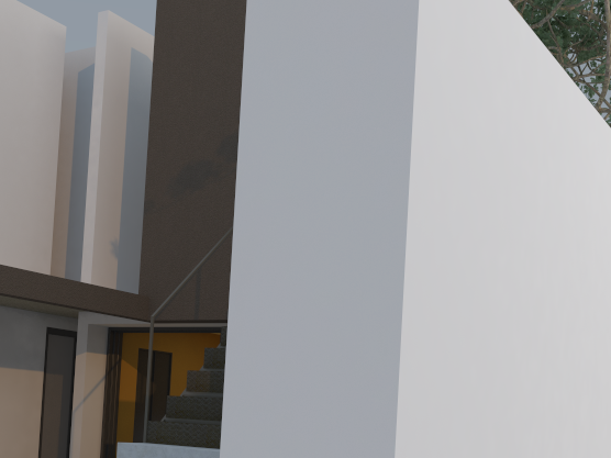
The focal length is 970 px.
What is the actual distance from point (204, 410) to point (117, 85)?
5.49 m

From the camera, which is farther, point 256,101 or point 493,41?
point 493,41

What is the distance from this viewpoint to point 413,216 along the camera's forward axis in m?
2.36

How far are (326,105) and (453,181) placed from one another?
0.39 m

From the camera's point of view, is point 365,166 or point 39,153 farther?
point 39,153

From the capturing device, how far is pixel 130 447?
24.2 feet

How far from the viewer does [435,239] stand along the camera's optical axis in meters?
2.47

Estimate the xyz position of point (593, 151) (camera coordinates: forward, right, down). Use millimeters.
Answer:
(3906, 1092, -284)

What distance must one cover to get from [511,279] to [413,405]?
808mm

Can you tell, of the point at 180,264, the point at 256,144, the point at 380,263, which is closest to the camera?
the point at 380,263

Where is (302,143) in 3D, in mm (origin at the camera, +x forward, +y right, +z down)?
(2505, -9, -211)

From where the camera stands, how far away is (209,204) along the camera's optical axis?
33.8 ft

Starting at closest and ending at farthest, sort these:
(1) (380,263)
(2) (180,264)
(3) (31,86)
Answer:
(1) (380,263)
(2) (180,264)
(3) (31,86)

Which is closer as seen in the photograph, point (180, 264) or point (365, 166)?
point (365, 166)

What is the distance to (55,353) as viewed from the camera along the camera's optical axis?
39.1 ft

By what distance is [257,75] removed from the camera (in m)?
2.61

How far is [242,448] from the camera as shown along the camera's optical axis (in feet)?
7.92

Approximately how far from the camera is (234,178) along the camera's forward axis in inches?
401

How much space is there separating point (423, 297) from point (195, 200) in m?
8.15

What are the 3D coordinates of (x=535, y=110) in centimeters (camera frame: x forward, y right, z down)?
(324, 72, -36)

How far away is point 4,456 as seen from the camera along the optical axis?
35.9 ft

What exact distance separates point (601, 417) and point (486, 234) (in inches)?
61.5

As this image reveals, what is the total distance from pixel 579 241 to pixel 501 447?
110 cm
